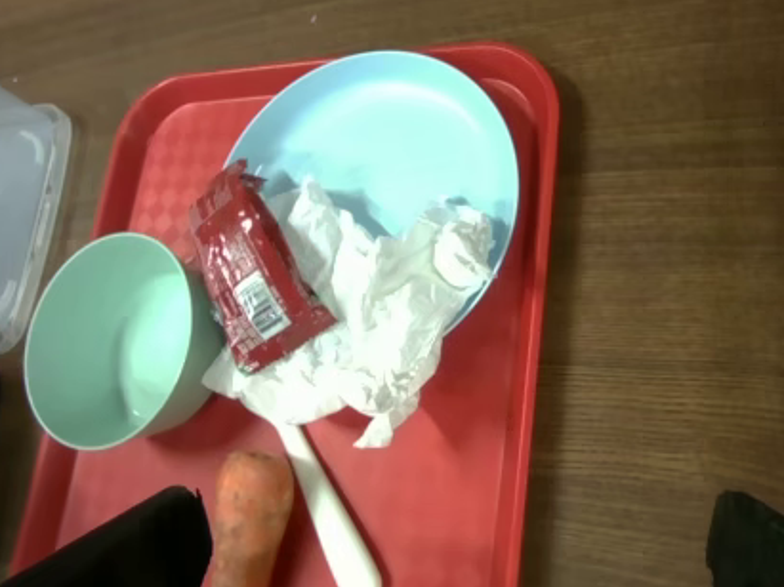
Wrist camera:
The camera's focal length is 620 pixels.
The red wrapper width? Measure in cm.
4.7
need distance the red wrapper @ 271,309 to the pale blue plate @ 386,124
Measure in cm.
12.7
Would you say the pale blue plate or the red tray is farther from the camera?
pale blue plate
